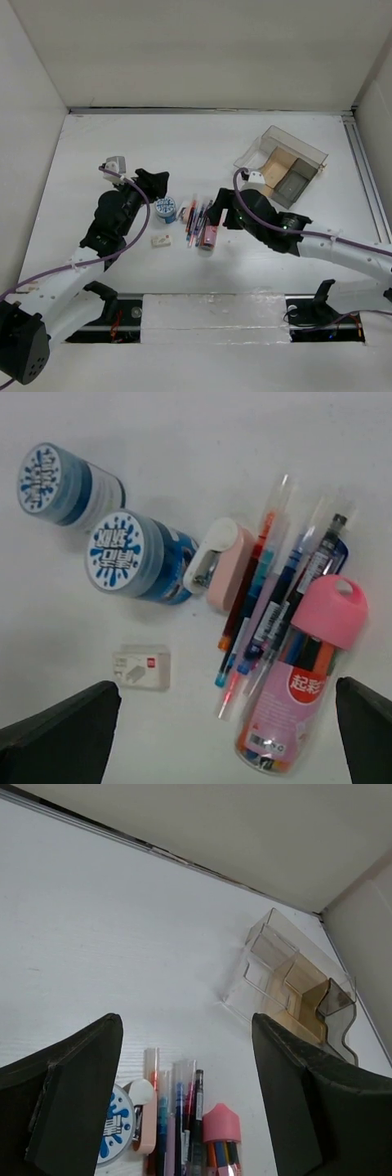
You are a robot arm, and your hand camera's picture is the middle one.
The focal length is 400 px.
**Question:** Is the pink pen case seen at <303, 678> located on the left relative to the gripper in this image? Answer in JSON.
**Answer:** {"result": false}

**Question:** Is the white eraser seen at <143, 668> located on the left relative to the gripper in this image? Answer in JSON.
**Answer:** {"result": true}

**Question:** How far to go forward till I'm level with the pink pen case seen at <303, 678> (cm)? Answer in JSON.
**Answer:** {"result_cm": 5.5}

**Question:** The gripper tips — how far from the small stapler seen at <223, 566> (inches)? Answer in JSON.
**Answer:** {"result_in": 6.3}

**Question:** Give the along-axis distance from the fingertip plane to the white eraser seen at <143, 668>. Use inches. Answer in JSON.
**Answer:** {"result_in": 4.5}

